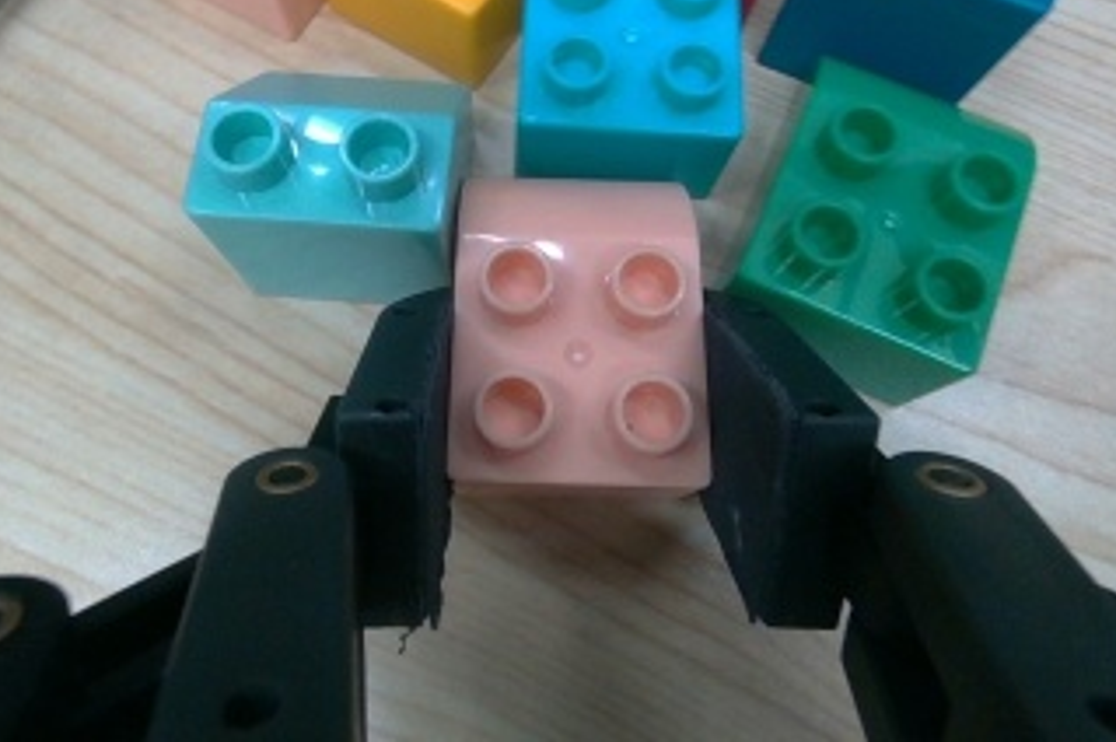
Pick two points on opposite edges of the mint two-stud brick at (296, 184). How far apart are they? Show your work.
True size ≈ 2.8 cm
Edges: (189, 176), (450, 196)
Size in the image = √((450 - 189)² + (196 - 176)²) = 262 px
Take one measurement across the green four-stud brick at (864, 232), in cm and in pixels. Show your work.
True size ≈ 3.0 cm
Edges: (770, 194), (1000, 287)
Size in the image = √((1000 - 770)² + (287 - 194)²) = 248 px
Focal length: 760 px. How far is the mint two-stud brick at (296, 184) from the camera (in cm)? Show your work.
Depth = focal length · true size / size in the image = 760 · 2.8 / 262 = 8.1 cm
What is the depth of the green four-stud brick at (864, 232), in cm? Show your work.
Depth = focal length · true size / size in the image = 760 · 3.0 / 248 = 9.2 cm
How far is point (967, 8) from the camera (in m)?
0.105
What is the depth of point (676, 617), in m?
0.103
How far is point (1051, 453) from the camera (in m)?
0.110
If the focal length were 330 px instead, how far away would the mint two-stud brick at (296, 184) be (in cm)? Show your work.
Depth = focal length · true size / size in the image = 330 · 2.8 / 262 = 3.5 cm
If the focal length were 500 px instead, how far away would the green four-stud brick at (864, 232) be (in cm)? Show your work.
Depth = focal length · true size / size in the image = 500 · 3.0 / 248 = 6.0 cm
